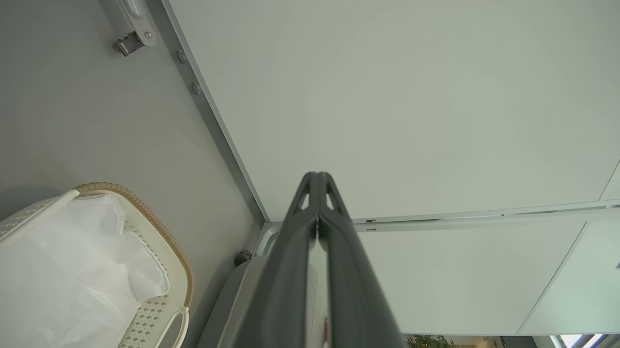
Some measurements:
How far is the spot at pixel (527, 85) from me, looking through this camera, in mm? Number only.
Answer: 525
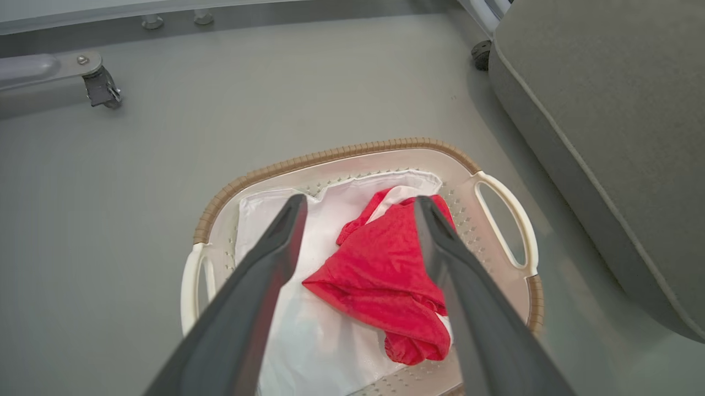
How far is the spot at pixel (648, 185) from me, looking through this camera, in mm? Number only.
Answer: 303
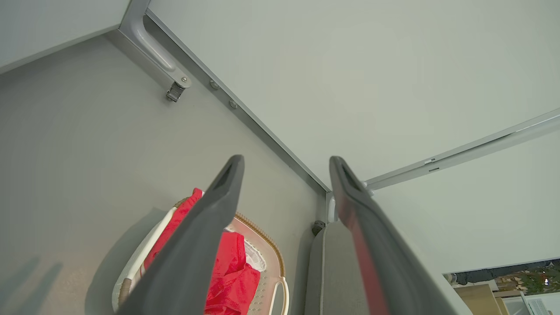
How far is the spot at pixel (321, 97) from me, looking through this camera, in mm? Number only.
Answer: 671
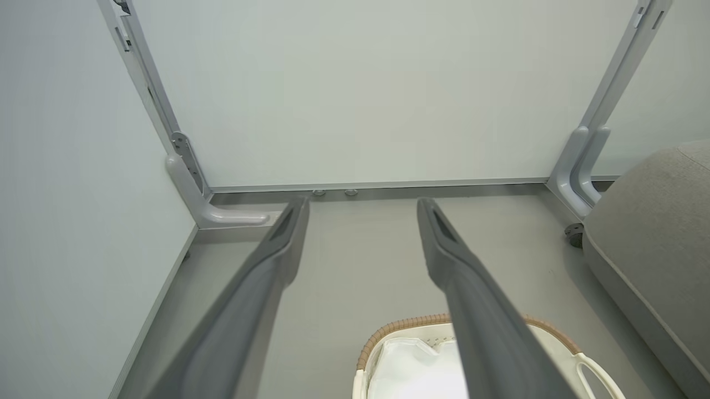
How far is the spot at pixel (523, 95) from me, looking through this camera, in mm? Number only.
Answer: 598
